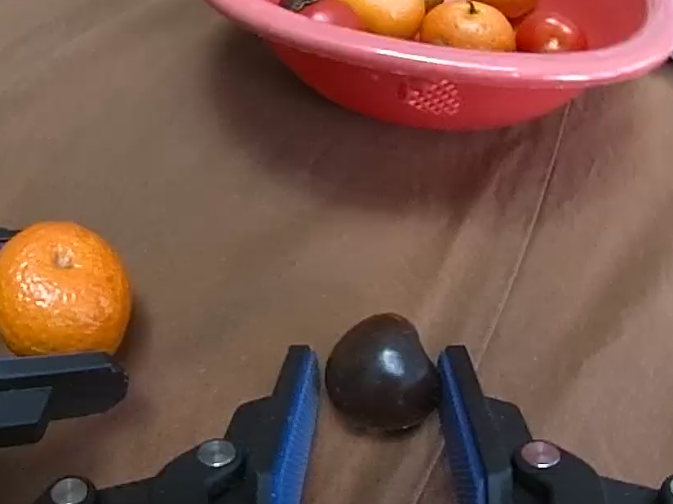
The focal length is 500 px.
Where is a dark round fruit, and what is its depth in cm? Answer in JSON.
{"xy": [380, 376], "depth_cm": 11.1}
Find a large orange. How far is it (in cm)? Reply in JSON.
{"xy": [58, 285], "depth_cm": 9.9}
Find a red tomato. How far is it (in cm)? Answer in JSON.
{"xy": [538, 30], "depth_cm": 18.3}
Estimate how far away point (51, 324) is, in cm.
9.7
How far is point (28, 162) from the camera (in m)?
0.170
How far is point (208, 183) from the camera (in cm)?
16.5
